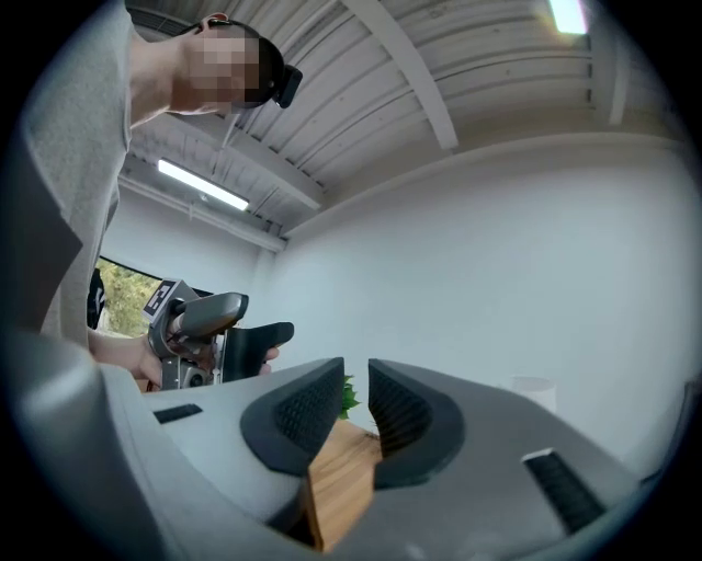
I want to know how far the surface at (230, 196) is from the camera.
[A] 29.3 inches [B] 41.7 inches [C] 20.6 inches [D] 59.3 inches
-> [D]
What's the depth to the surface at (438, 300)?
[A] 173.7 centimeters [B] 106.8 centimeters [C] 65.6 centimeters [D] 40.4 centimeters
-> [B]
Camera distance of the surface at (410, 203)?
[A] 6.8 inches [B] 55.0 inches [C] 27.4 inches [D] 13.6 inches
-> [B]
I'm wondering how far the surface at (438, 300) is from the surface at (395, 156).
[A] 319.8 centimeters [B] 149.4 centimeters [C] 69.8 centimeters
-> [B]
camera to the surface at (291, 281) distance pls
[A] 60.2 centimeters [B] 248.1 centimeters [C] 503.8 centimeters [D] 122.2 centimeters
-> [B]
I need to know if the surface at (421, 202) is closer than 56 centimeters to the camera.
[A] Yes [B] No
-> [B]
